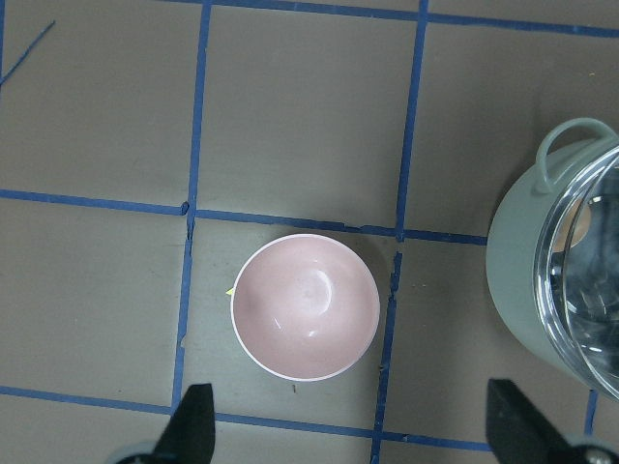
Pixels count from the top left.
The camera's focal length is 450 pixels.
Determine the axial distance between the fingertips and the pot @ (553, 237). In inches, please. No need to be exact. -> Approx. 9 in.
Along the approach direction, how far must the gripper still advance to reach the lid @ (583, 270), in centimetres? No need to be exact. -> Close to 30 cm.
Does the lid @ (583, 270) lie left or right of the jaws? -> Right, no doubt.
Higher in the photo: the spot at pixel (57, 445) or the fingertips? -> In the photo, the fingertips appear higher than the spot at pixel (57, 445).
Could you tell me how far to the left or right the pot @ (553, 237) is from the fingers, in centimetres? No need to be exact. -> It's 19 cm right.
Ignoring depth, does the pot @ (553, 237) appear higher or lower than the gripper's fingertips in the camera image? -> The pot @ (553, 237) is higher in the camera image.
